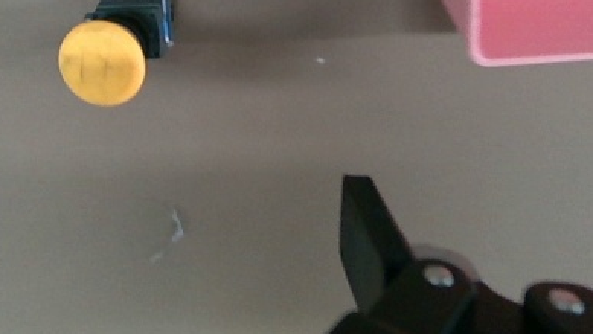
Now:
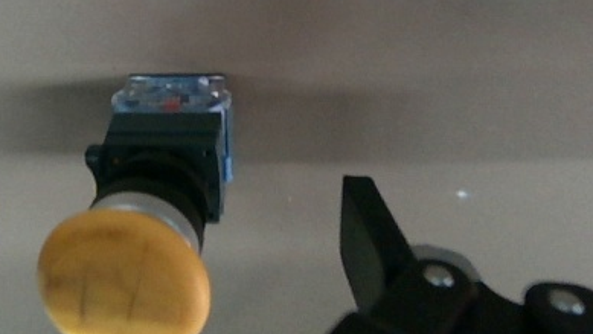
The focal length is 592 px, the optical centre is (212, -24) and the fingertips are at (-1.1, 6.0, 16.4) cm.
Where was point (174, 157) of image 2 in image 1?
[133, 14]
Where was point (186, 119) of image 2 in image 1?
[141, 0]
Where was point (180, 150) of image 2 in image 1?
[136, 11]
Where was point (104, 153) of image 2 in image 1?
[94, 14]
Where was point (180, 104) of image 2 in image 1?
out of view
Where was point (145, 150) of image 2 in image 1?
[116, 10]
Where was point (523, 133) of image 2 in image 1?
[352, 17]
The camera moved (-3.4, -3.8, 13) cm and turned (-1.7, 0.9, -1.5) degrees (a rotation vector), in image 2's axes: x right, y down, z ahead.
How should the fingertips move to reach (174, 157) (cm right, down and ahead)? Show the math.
Match in image 1: (133, 14)
Lens distortion: small
With the camera's turn undone = (133, 14) rotated by (1.7, -0.9, 1.5) degrees = (123, -6)
Disparity in y = -6 - 157 = -163 px
Pixels from centre = -6 - (-24) = 18 px
Depth = (focal length × move down - pixels from centre × move ahead) / disparity = (592 × (-3.8) - 18 × 13) / (-163) = (-2249.6 - 234) / (-163) = -2483.6 / (-163) = 15.2 cm
Right of the camera = (x - centre x) × depth / focal length = (174 - 212) × 15.2 / 592 = -1.0 cm
Down from the camera = (y - centre y) × depth / focal length = (157 - (-24)) × 15.2 / 592 = 4.6 cm
From the fingertips = (right, down, depth) - fingertips = (-1.0, 4.6, 15.2) - (-1.1, 6.0, 16.4) = (0.1, -1.4, -1.2) cm
If I closed now, would that point be between the fingertips? maybe
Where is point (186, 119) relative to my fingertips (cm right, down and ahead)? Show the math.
Match in image 1: (141, 0)
Lens distortion: small
With the camera's turn undone = (141, 0) rotated by (1.7, -0.9, 1.5) degrees = (131, -20)
Disparity in y = -20 - 119 = -139 px
Pixels from centre = -20 - (-24) = 4 px
Depth = (focal length × move down - pixels from centre × move ahead) / disparity = (592 × (-3.8) - 4 × 13) / (-139) = (-2249.6 - 52) / (-139) = -2301.6 / (-139) = 16.6 cm
Right of the camera = (x - centre x) × depth / focal length = (186 - 212) × 16.6 / 592 = -0.7 cm
Down from the camera = (y - centre y) × depth / focal length = (119 - (-24)) × 16.6 / 592 = 4.0 cm
From the fingertips = (right, down, depth) - fingertips = (-0.7, 4.0, 16.6) - (-1.1, 6.0, 16.4) = (0.4, -2.0, 0.2) cm
If I closed now, would that point be between the fingertips? no
